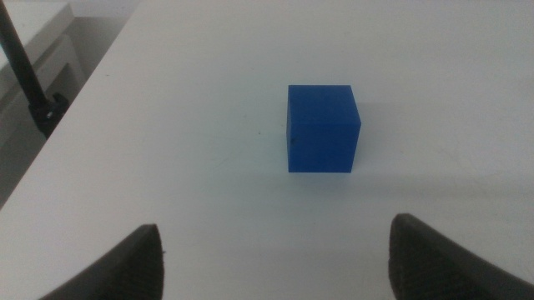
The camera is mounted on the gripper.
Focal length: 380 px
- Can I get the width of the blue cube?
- Approx. 4.9 centimetres.
